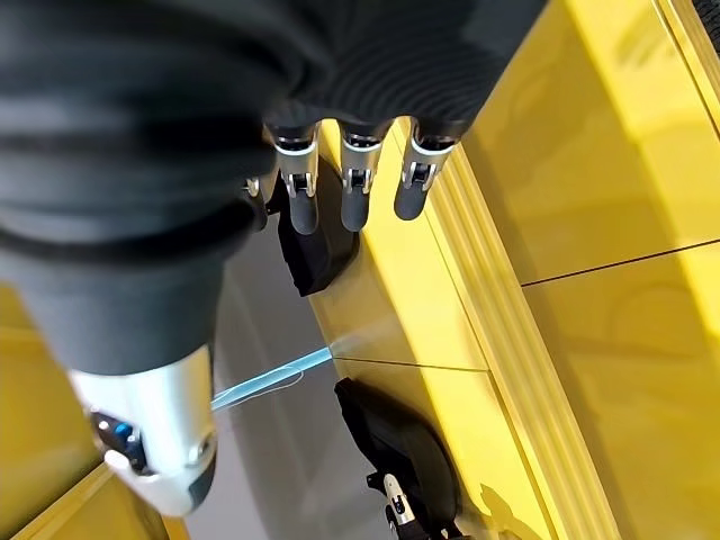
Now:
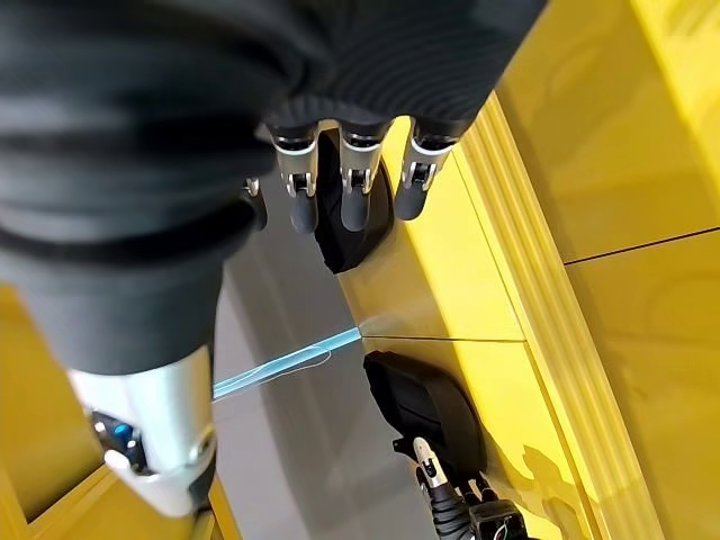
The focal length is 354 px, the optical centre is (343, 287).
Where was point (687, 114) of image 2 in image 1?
[637, 141]
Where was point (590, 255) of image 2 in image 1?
[549, 277]
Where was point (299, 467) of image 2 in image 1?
[271, 494]
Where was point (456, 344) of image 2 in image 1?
[423, 371]
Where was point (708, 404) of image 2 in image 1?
[669, 424]
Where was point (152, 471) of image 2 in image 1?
on the gripper
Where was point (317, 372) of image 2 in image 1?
[290, 393]
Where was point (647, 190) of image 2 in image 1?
[601, 214]
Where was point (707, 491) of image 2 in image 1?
[672, 511]
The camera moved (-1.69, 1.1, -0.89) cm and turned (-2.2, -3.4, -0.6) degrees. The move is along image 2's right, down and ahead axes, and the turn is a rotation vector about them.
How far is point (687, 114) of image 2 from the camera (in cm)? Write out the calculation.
Match in image 1: (637, 141)
Lens distortion: small
Corrected for the turn = (637, 141) rotated by (2.2, 3.4, 0.6) degrees = (682, 120)
Disparity in y = 120 - 114 = 6 px, too small to triangulate
Depth by eye ≈ 28.8 cm
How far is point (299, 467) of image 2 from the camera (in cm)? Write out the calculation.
Match in image 1: (271, 494)
Lens distortion: small
Corrected for the turn = (271, 494) rotated by (2.2, 3.4, 0.6) degrees = (292, 474)
Disparity in x = 292 - 299 = -7 px, too small to triangulate
Depth by eye ≈ 89.1 cm
